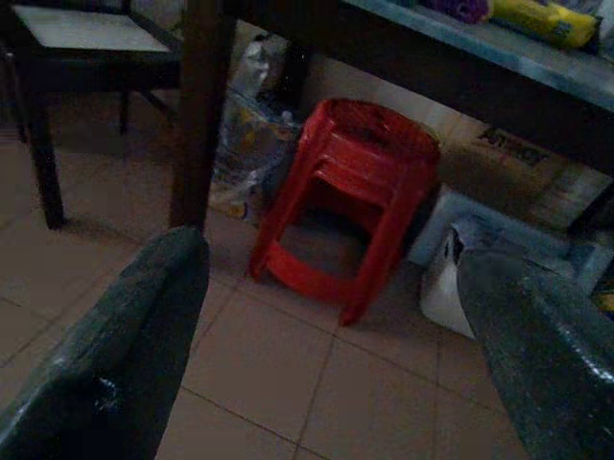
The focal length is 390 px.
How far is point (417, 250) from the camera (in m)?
1.214
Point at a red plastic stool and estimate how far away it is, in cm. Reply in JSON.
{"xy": [366, 162], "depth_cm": 74.9}
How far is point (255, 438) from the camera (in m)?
0.740
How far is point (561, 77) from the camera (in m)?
0.485
